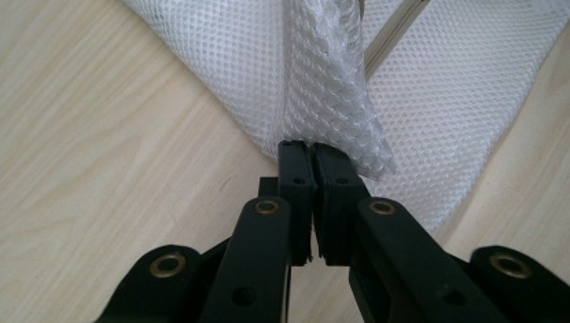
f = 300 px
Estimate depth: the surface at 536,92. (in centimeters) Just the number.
16.6
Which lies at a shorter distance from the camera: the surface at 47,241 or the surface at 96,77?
surface at 47,241
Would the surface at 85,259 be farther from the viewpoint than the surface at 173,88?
no
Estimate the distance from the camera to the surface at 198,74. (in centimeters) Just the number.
17.6
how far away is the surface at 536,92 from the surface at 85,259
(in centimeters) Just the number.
26.3
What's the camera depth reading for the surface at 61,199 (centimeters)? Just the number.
16.6
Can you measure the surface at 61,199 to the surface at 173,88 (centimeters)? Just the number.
8.8
